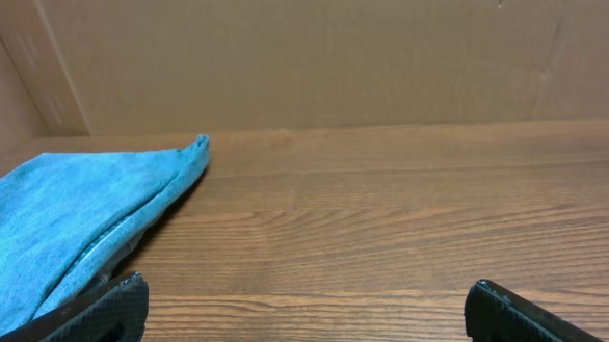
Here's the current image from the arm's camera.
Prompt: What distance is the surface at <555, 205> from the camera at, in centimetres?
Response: 38 cm

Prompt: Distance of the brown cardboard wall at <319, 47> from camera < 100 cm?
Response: Yes

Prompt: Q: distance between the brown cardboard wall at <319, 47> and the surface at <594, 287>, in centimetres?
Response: 46 cm

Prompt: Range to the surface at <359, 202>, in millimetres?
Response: 411 mm

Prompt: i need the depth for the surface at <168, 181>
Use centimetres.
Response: 41 cm

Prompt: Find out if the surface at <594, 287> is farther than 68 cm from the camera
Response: No

